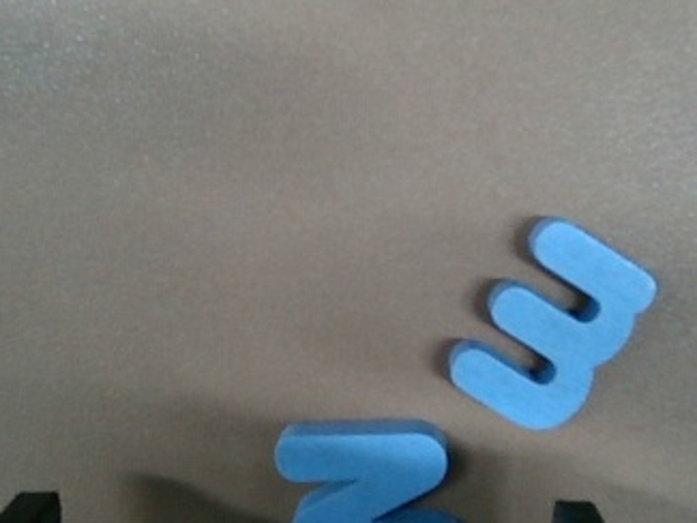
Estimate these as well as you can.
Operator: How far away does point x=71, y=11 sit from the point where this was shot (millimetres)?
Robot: 152 mm
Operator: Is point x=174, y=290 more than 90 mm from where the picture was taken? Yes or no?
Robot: yes
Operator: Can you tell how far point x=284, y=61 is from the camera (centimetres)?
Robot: 15.1 cm
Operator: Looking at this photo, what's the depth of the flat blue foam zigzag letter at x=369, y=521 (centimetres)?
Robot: 16.0 cm
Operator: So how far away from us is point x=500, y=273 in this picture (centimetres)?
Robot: 15.6 cm
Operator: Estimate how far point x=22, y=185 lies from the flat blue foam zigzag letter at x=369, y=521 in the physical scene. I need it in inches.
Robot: 3.6 in
